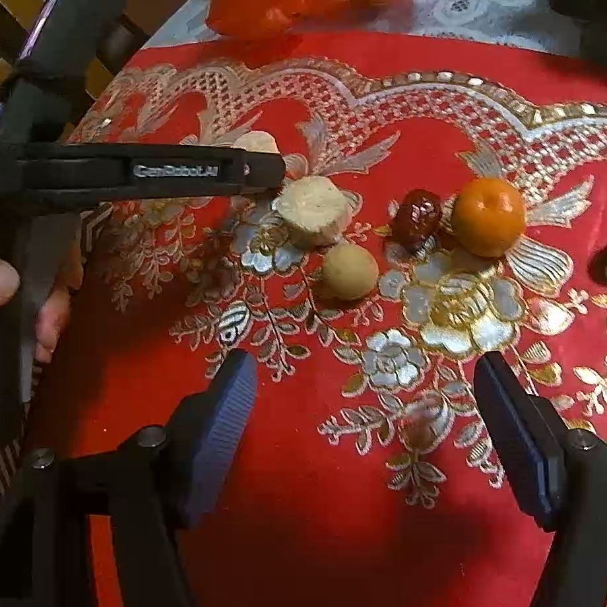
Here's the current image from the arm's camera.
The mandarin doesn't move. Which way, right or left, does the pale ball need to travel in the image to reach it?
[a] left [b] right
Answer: b
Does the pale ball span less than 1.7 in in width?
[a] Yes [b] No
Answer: a
